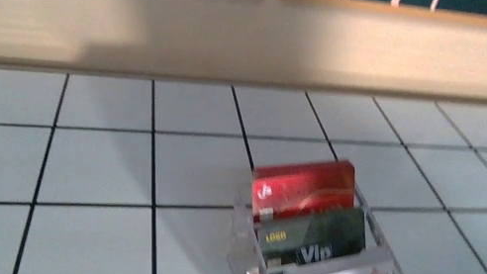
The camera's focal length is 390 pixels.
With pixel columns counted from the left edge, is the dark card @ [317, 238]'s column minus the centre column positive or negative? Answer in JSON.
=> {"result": "positive"}
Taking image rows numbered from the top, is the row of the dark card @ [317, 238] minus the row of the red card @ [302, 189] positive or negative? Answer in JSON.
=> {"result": "positive"}
